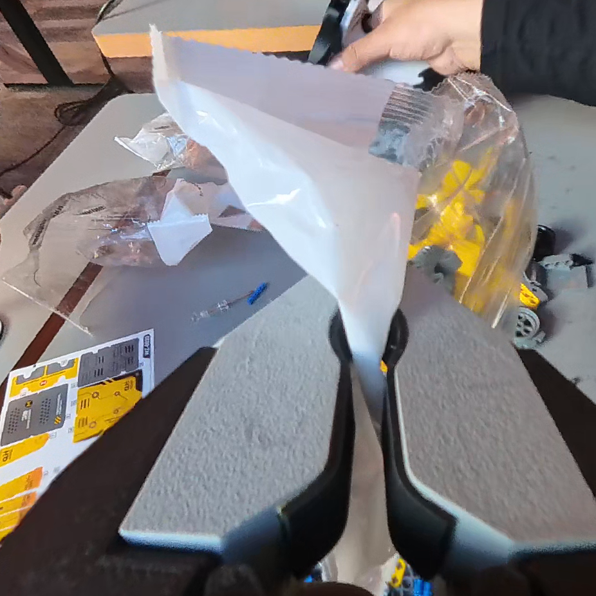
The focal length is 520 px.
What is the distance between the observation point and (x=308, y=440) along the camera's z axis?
0.255 ft

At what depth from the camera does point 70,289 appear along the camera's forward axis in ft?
1.809

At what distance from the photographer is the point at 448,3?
17.04 inches

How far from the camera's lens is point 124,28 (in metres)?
0.738

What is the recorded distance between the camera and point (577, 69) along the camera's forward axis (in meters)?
0.389

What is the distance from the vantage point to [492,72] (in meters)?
0.432

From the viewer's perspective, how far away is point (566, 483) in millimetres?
66

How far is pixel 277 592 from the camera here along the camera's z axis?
0.243ft
